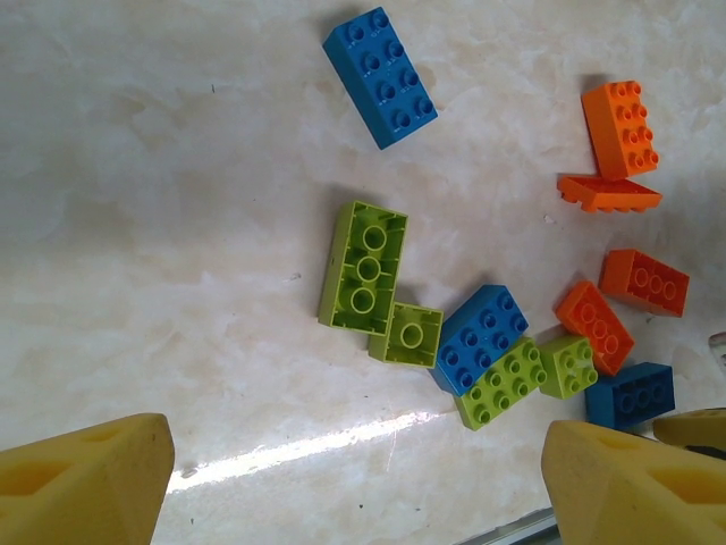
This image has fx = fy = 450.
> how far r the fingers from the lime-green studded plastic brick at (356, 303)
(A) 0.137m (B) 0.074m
A
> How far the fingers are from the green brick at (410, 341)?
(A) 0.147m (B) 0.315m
A
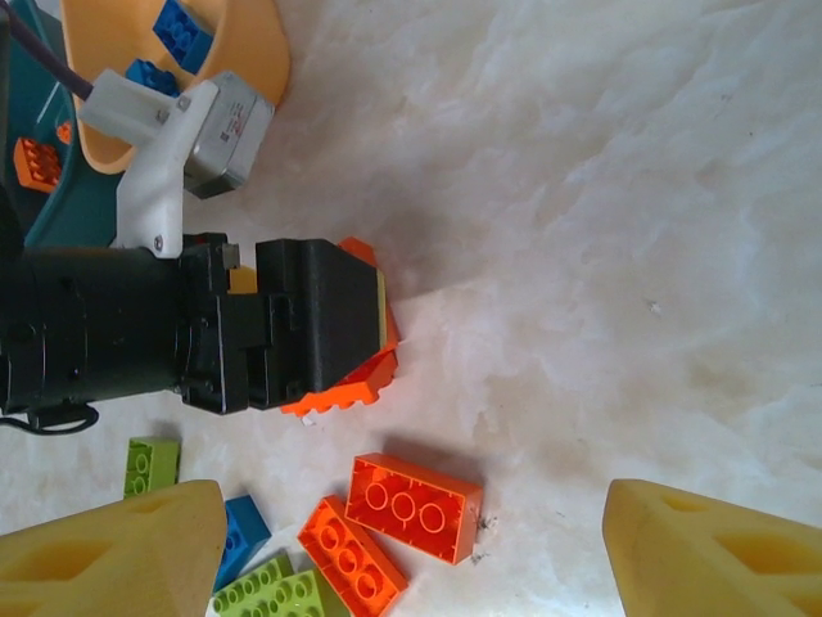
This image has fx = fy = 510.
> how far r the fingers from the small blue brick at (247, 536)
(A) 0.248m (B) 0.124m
A
